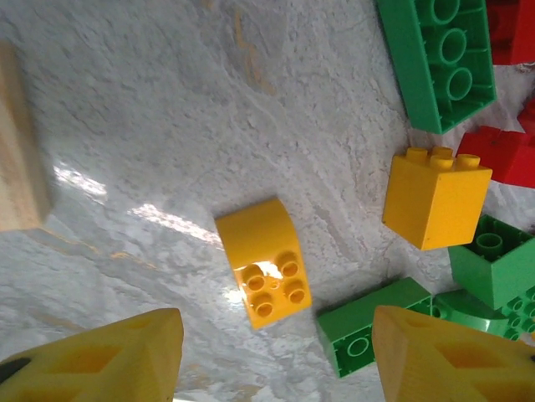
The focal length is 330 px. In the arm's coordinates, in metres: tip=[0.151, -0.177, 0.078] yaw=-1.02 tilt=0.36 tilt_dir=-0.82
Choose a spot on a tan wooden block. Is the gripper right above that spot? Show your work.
Tan wooden block: at (17, 151)
Spot straight below the gripper: (232, 241)
Error right in the image ~ -0.071 m
Error up in the image ~ 0.043 m
Image right, in the arm's axes = (cos(yaw), sin(yaw)) = (cos(-1.02), sin(-1.02)) = (0.523, -0.852)
Image up, in the arm's axes = (-sin(yaw), cos(yaw)) = (0.852, 0.523)
Move = error right * image right + error up * image up = -0.071 * (0.523, -0.852) + 0.043 * (0.852, 0.523) = (0.000, 0.083) m
Goal = tip + move = (0.151, -0.177) + (0.000, 0.083) = (0.151, -0.094) m
Distance to move = sqrt(0.000**2 + 0.083**2) = 0.083 m
Lined up (within 0.02 m)? 0.083 >= 0.02, so no
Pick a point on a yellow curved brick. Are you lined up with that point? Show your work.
Yellow curved brick: at (266, 261)
Spot straight below the gripper: (232, 241)
Error right in the image ~ 0.013 m
Error up in the image ~ -0.009 m
Image right, in the arm's axes = (cos(yaw), sin(yaw)) = (cos(-1.02), sin(-1.02)) = (0.523, -0.852)
Image up, in the arm's axes = (-sin(yaw), cos(yaw)) = (0.852, 0.523)
Move = error right * image right + error up * image up = 0.013 * (0.523, -0.852) + (-0.009) * (0.852, 0.523) = (-0.001, -0.016) m
Goal = tip + move = (0.151, -0.177) + (-0.001, -0.016) = (0.150, -0.193) m
Distance to move = sqrt((-0.001)**2 + (-0.016)**2) = 0.016 m
Lined up (within 0.02 m)? 0.016 < 0.02, so yes
